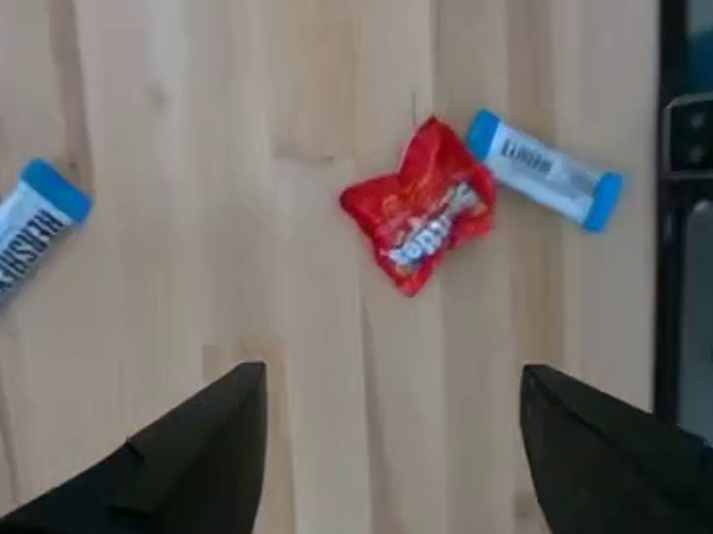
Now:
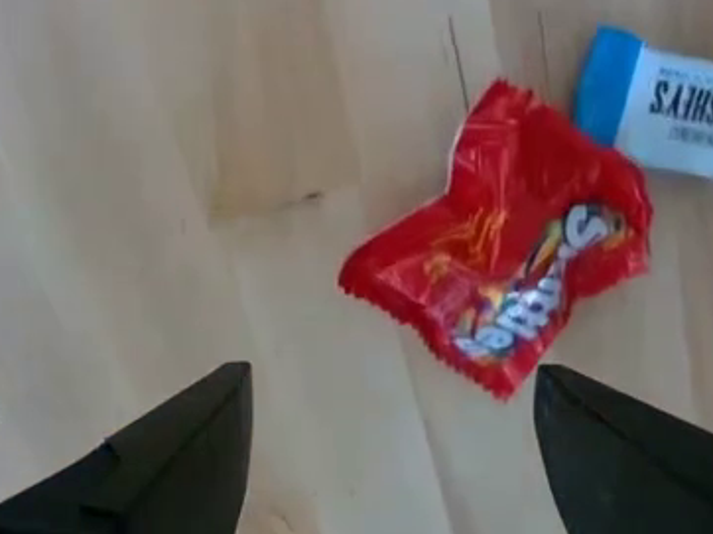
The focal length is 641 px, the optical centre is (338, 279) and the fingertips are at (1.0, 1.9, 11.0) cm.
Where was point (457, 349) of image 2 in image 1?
[391, 259]
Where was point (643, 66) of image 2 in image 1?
[499, 131]
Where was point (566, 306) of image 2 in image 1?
[452, 237]
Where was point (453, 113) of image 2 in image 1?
[407, 135]
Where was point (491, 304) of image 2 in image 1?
[414, 227]
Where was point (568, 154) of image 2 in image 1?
[461, 157]
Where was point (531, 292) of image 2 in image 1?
[435, 222]
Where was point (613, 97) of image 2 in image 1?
[484, 143]
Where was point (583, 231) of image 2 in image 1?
[464, 195]
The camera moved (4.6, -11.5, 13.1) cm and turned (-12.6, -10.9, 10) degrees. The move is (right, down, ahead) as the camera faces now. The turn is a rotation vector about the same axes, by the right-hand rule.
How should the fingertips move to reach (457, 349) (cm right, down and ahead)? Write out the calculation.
Match in image 1: (391, 259)
Lens distortion: small
Corrected for the turn = (391, 259) rotated by (12.6, 10.9, -10) degrees = (504, 91)
Shift in y = 91 - 349 = -258 px
Pixels from centre = 91 - 279 = -188 px
Depth = (focal length * move down - pixels from centre * move ahead) / shift = (641 * (-11.5) - (-188) * 13.1) / (-258) = (-7371.5 - (-2462.8)) / (-258) = -4908.7 / (-258) = 19.0 cm
Right of the camera = (x - centre x) * depth / focal length = (457 - 338) * 19.0 / 641 = 3.5 cm
Down from the camera = (y - centre y) * depth / focal length = (349 - 279) * 19.0 / 641 = 2.1 cm
Offset = (right, down, depth) - fingertips = (3.5, 2.1, 19.0) - (1.0, 1.9, 11.0) = (2.5, 0.2, 8.0) cm
Between the fingers? no
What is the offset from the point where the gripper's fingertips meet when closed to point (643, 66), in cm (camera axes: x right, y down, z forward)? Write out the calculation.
Match in image 1: (499, 131)
Lens distortion: small
Corrected for the turn = (499, 131) rotated by (12.6, 10.9, -10) degrees = (611, -87)
Shift in y = -87 - 66 = -153 px
Pixels from centre = -87 - 279 = -366 px
Depth = (focal length * move down - pixels from centre * move ahead) / shift = (641 * (-11.5) - (-366) * 13.1) / (-153) = (-7371.5 - (-4794.6)) / (-153) = -2576.9 / (-153) = 16.8 cm
Right of the camera = (x - centre x) * depth / focal length = (643 - 338) * 16.8 / 641 = 8.0 cm
Down from the camera = (y - centre y) * depth / focal length = (66 - 279) * 16.8 / 641 = -5.6 cm
Offset = (right, down, depth) - fingertips = (8.0, -5.6, 16.8) - (1.0, 1.9, 11.0) = (7.0, -7.5, 5.8) cm
Between the fingers? no
